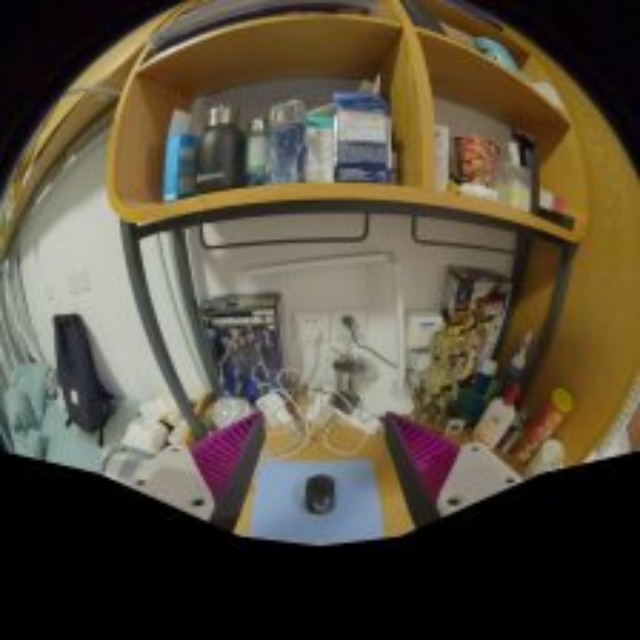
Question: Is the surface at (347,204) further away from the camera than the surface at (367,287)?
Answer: No.

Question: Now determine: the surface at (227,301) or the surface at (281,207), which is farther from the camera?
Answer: The surface at (227,301).

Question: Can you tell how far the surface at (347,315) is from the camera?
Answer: 62.7 centimeters.

